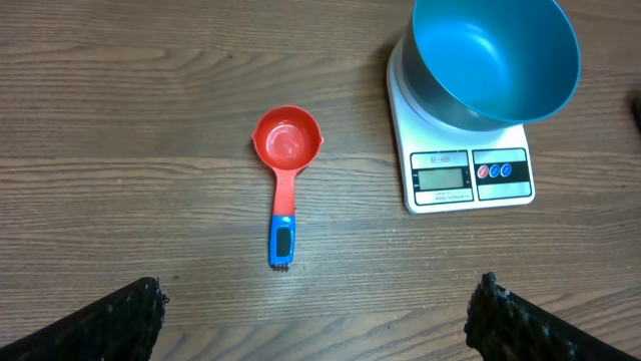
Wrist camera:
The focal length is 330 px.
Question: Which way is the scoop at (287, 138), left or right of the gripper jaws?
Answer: Going by the photo, left.

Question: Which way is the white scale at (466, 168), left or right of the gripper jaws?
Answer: Going by the photo, right.

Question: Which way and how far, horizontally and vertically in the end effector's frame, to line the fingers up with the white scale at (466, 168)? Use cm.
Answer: Move the gripper 15.5 centimeters right and 6.9 centimeters down.

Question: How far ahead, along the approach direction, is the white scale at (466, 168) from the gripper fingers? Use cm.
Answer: 24.7 centimeters.

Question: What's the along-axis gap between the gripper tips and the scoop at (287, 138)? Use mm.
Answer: Looks like 245 millimeters.

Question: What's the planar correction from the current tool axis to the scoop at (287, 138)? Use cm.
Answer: In gripper coordinates, pointing the fingers straight at the scoop at (287, 138) calls for a shift of 3.4 centimeters left and 3.5 centimeters down.

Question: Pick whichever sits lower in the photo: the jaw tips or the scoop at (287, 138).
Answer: The jaw tips are lower in the photo.

